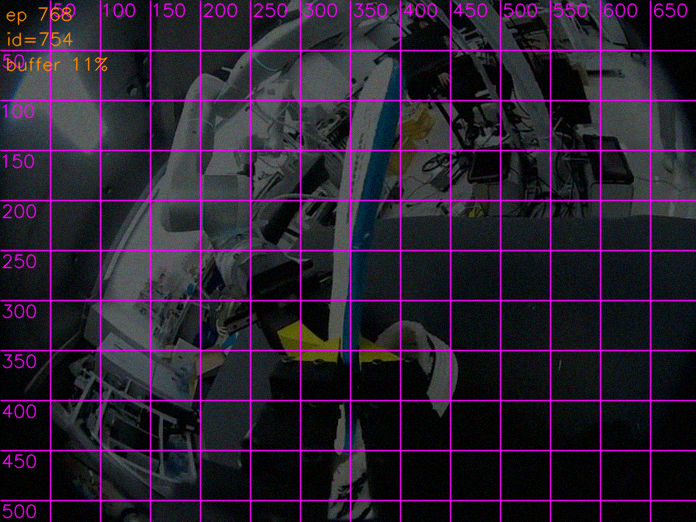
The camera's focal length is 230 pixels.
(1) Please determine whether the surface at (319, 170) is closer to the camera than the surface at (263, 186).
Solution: yes
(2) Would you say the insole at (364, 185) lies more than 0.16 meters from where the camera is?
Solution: no
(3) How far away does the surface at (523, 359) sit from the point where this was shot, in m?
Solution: The camera's distance to the surface at (523, 359) comes out to 0.127 meters.
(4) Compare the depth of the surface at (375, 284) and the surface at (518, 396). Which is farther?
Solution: As for the surface at (375, 284) and the surface at (518, 396), the farther away is the surface at (375, 284).
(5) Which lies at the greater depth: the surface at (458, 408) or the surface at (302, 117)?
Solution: Of the surface at (458, 408) and the surface at (302, 117), the more distant from the viewpoint is the surface at (302, 117).
